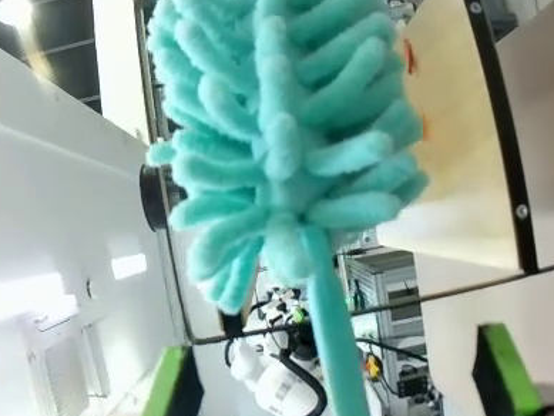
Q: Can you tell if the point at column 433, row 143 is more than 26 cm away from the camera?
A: Yes.
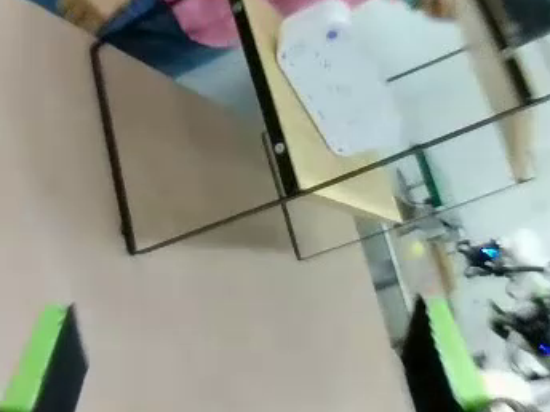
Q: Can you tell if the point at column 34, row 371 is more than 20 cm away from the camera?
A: No.
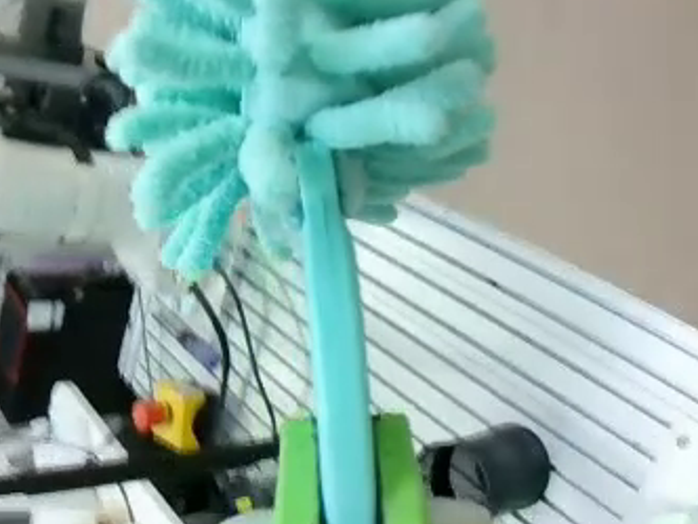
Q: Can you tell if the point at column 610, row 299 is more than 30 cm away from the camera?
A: Yes.
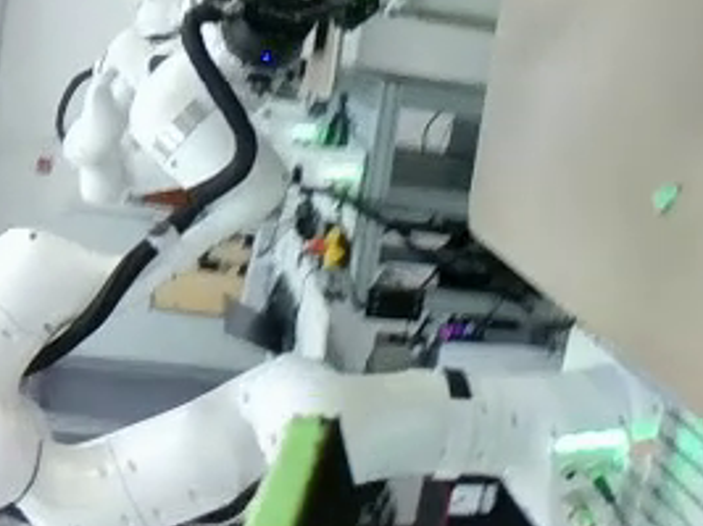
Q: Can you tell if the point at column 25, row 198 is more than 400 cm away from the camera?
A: Yes.
